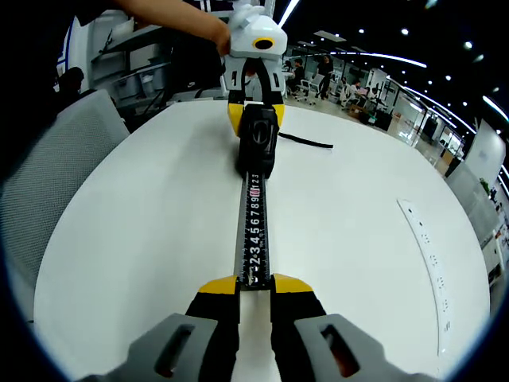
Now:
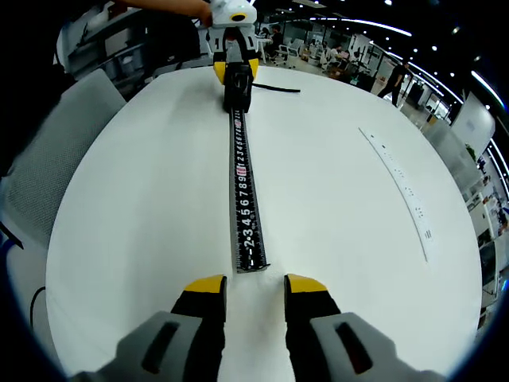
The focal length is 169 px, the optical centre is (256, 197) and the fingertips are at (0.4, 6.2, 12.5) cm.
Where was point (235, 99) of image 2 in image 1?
[252, 158]
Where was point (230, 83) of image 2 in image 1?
[247, 136]
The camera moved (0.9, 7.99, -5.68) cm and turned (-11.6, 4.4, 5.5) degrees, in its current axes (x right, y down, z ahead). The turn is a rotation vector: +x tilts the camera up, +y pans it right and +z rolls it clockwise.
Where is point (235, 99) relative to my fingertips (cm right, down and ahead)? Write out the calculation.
In image 1: (252, 158)
Lens distortion: too large to triangulate
Estimated depth: about 24.0 cm
Right of the camera: about -3.6 cm
Down from the camera: about -16.0 cm
Offset = (right, down, depth) - fingertips = (-3.6, -16.0, 24.0) - (0.4, 6.2, 12.5) = (-4.0, -22.2, 11.5) cm
Would closing now pinch that exact spot? no
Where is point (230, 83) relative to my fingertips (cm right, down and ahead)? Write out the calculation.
In image 1: (247, 136)
Lens distortion: too large to triangulate
Estimated depth: about 22.6 cm
Right of the camera: about -4.3 cm
Down from the camera: about -18.3 cm
Offset = (right, down, depth) - fingertips = (-4.3, -18.3, 22.6) - (0.4, 6.2, 12.5) = (-4.7, -24.5, 10.1) cm
Would closing now pinch that exact spot? no
